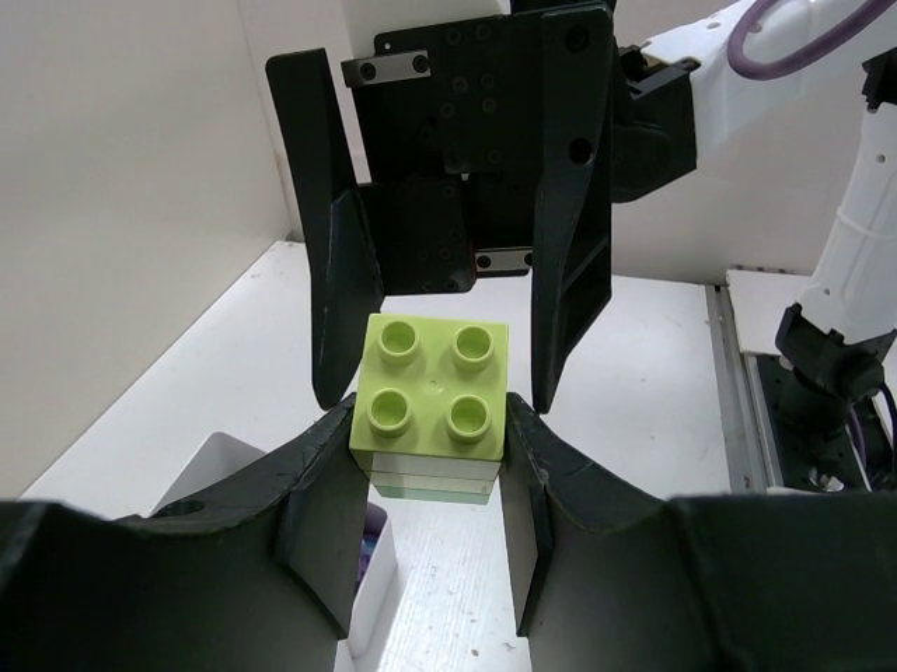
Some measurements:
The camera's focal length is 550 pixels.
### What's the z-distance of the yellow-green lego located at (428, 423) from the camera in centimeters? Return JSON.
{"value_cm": 11.2}

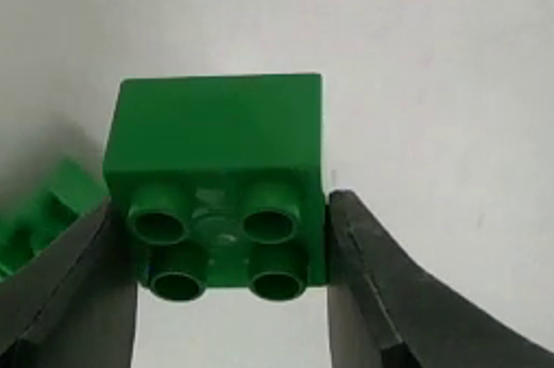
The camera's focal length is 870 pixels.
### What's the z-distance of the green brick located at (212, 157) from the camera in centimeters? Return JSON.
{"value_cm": 12.8}

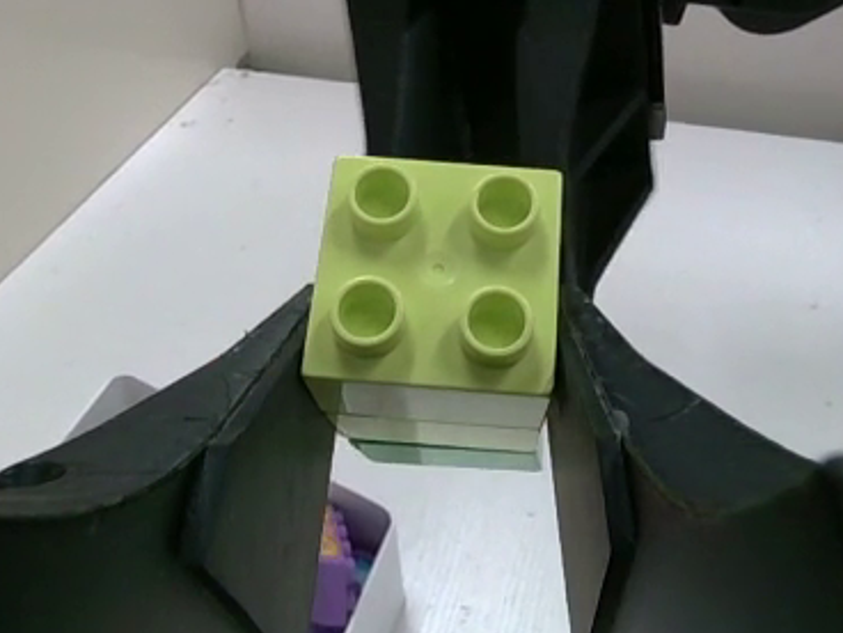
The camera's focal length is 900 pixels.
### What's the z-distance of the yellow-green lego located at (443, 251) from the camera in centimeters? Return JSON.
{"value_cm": 11.6}

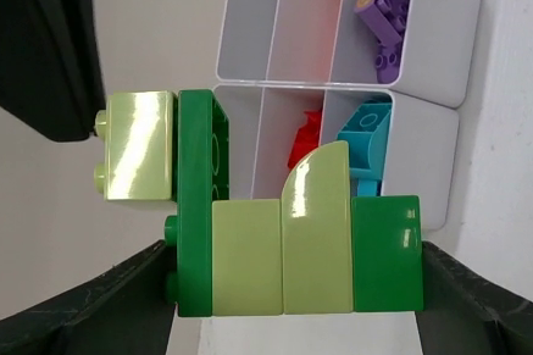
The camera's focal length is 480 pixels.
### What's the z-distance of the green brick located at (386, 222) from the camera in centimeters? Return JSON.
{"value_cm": 12.8}

